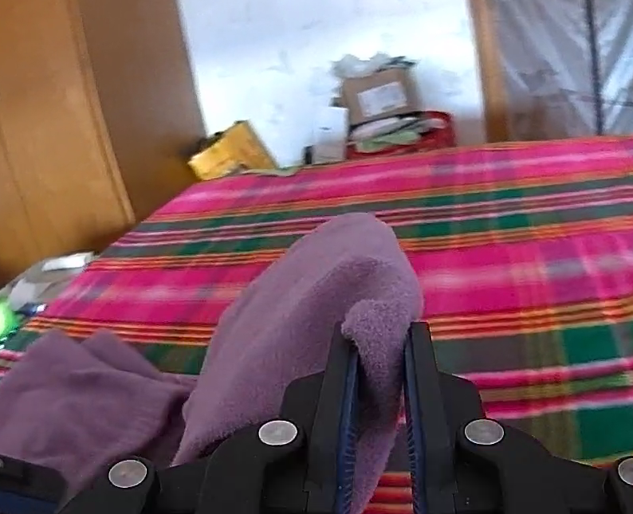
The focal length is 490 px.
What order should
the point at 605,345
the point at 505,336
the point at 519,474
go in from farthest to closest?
the point at 505,336, the point at 605,345, the point at 519,474

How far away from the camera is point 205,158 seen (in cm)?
154.0

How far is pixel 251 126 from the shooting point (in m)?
1.650

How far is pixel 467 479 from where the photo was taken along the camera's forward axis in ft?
0.236

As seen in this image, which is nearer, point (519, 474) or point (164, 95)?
point (519, 474)

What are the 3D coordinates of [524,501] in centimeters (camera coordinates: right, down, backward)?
(2.9, 3.7, -6.1)

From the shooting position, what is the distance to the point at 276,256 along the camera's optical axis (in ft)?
1.707

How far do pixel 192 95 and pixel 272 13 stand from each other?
39.6 cm

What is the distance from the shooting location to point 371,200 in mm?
601

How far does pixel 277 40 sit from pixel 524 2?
885 mm

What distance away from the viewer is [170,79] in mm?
1468

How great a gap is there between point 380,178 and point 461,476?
60.9 centimetres

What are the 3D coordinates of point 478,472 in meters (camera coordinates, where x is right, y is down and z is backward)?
(0.026, 0.036, -0.073)

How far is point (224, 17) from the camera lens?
1492mm

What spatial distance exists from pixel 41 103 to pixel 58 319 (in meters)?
0.938

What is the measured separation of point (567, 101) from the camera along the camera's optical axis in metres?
1.588

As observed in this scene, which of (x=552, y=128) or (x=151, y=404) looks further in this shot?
(x=552, y=128)

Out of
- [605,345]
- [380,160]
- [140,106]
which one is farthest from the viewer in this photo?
[140,106]

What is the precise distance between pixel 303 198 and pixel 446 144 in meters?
0.809

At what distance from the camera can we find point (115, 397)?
0.309 m

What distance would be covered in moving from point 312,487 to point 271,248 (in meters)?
0.473

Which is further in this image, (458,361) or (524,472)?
(458,361)

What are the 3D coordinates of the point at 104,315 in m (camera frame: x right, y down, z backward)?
(-0.227, 0.066, -0.487)
